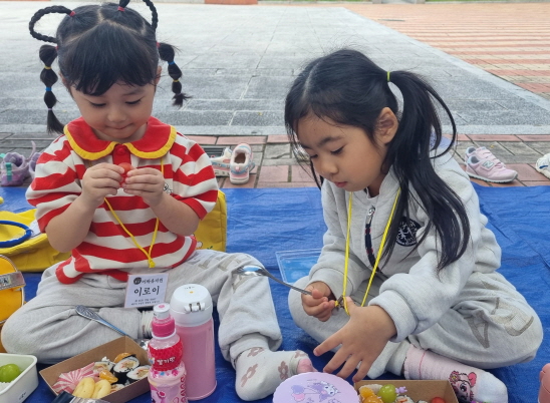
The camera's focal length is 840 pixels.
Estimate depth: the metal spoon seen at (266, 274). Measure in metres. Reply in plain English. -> 1.42 m.
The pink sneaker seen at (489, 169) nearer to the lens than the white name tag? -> nope
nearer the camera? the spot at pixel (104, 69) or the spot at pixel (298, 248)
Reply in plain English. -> Pretty sure it's the spot at pixel (104, 69).
